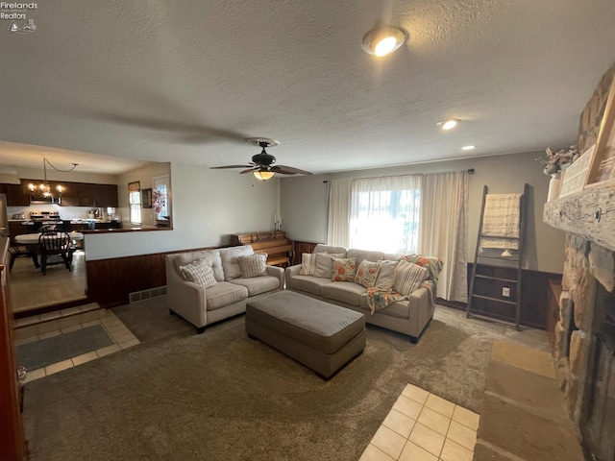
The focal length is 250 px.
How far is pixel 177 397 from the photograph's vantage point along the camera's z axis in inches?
80.4

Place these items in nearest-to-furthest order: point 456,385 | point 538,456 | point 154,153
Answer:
1. point 538,456
2. point 456,385
3. point 154,153

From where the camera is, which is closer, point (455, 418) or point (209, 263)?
point (455, 418)

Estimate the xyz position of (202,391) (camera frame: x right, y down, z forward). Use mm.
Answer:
(-891, 1363, 2109)

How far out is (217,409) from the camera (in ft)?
6.32

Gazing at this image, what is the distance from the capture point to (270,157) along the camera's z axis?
2.71 m

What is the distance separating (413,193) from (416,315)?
2181 millimetres

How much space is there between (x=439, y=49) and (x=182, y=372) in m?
3.09

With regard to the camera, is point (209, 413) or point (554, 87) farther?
point (209, 413)

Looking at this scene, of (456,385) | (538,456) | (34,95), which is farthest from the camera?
(456,385)

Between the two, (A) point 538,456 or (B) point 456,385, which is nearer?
(A) point 538,456

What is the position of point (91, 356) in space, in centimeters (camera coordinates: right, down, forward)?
(-223, 131, 257)

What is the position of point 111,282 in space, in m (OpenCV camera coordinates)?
(-3.07, 0.82, 3.91)

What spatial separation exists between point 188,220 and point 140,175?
2.52 meters

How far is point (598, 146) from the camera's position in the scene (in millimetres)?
1294

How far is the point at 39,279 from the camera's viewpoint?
483 cm

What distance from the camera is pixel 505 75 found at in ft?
4.73

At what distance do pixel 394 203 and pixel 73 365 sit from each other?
470cm

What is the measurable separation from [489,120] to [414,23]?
5.19 feet

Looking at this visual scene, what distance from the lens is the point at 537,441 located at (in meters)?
1.48

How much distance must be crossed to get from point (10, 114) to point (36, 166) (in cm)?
609

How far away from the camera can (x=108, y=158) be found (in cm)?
489

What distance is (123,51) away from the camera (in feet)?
4.08
